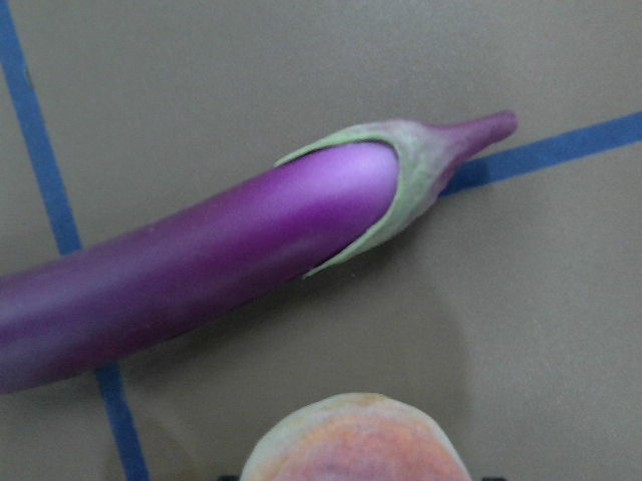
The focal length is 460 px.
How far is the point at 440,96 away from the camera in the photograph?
16.5cm

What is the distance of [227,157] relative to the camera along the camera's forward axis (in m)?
0.173

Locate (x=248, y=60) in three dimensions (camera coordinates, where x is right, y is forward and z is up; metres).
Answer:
(-0.027, 0.170, 0.066)

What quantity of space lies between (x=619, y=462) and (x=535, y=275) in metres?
0.075

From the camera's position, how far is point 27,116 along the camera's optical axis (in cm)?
17.9

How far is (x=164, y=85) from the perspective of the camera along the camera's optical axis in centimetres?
17.4

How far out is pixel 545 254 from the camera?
0.540 ft

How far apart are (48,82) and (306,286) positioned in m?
0.126

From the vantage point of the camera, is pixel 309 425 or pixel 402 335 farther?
pixel 402 335

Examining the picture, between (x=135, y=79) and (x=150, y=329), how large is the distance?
0.095 m

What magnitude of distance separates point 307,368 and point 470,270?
70 millimetres

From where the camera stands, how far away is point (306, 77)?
16.9cm

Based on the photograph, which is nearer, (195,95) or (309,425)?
(309,425)

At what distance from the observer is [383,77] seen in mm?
167

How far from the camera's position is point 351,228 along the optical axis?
13.7 cm

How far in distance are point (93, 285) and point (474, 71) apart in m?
0.145

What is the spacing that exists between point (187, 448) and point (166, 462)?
11 millimetres

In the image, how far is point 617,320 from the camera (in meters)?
0.163

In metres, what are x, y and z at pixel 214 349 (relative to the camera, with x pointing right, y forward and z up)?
(-0.041, 0.177, -0.042)

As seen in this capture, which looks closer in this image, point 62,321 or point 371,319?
point 62,321

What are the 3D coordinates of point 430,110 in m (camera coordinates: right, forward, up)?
(0.039, 0.166, 0.046)
